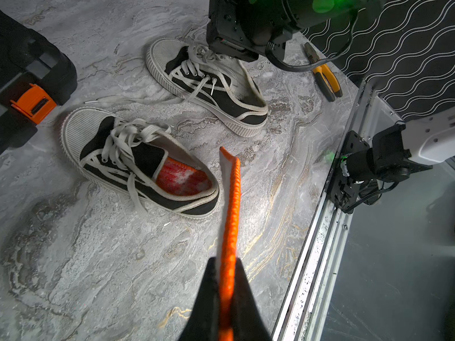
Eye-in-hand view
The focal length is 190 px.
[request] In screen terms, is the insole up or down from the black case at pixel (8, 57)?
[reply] Down
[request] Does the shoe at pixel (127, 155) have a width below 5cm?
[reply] Nope
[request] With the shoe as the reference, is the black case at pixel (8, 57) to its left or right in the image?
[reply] Left
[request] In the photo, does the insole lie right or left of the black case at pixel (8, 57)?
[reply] Right
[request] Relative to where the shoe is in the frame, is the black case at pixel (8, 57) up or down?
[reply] Up
